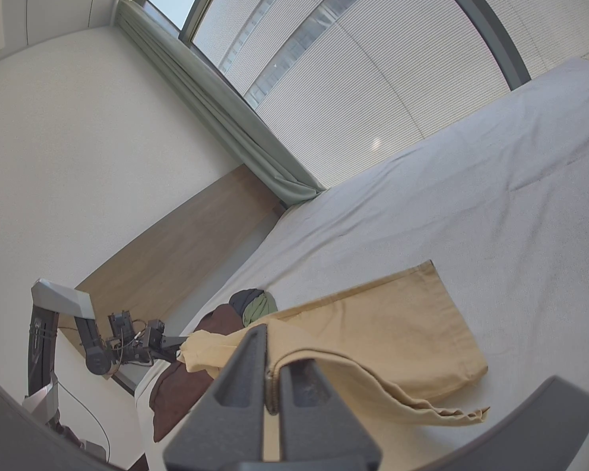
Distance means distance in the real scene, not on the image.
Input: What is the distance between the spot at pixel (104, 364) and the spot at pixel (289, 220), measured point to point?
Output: Estimated: 108.0cm.
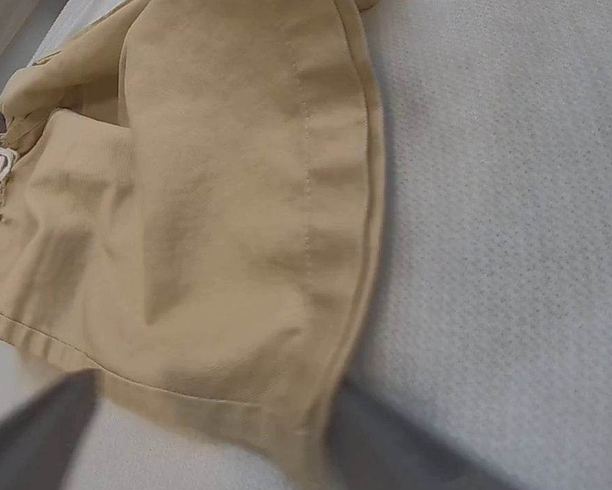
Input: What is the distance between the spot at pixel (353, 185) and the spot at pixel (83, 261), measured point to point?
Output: Estimated: 14.2cm.
